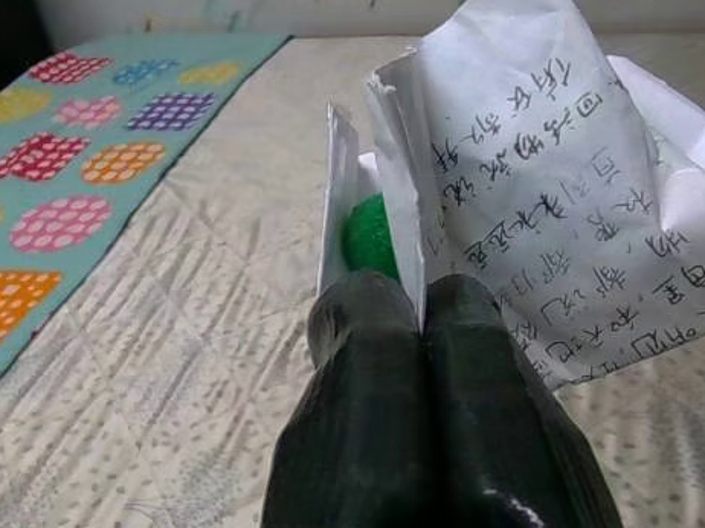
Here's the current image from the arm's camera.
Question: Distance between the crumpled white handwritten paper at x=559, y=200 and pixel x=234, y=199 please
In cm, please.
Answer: 73.7 centimetres

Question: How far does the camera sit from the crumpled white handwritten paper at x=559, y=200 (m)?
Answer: 0.115 metres

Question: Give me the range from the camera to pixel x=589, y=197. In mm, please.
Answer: 112 millimetres

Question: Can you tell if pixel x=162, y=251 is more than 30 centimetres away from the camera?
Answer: yes

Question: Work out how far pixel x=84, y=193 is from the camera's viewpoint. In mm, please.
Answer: 872 millimetres

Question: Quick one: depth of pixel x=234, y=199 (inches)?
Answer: 32.4 inches

